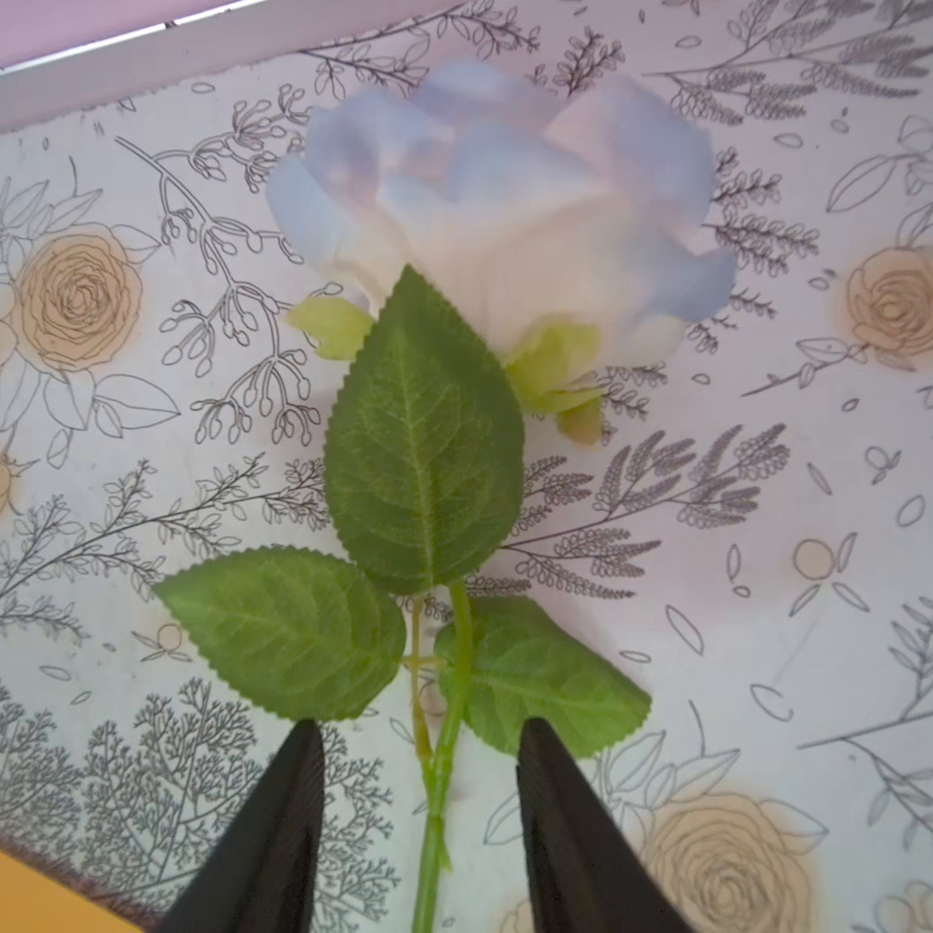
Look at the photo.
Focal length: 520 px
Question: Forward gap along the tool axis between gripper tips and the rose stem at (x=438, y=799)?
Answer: 1.8 centimetres

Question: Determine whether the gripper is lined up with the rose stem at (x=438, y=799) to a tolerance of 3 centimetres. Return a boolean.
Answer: false

